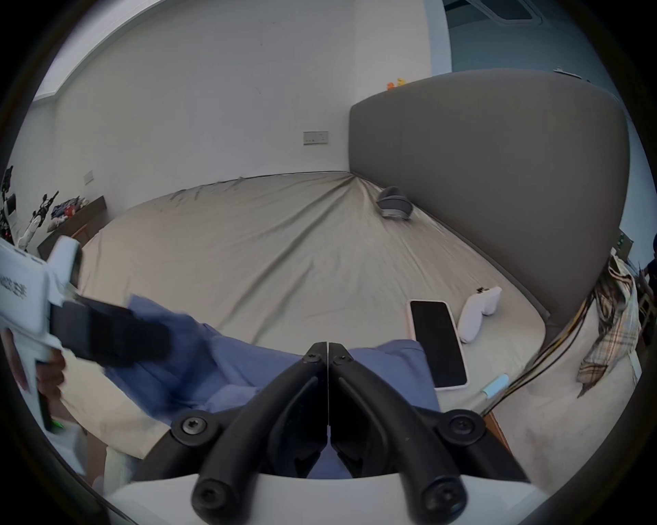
Q: Point 251,179 and point 261,204: which one is nearer to the camera?
A: point 261,204
Q: Point 217,247 and point 428,178: which one is nearer to the camera?
A: point 217,247
Q: Point 421,331 and point 380,239: which one is nearer to the camera?
A: point 421,331
Q: distance camera point 333,230
A: 515 mm
Q: Tell me the distance between point 333,230 and point 380,239.
A: 127 mm
Q: Estimate the real-world distance between point 251,179 and point 421,331.
A: 1347 mm
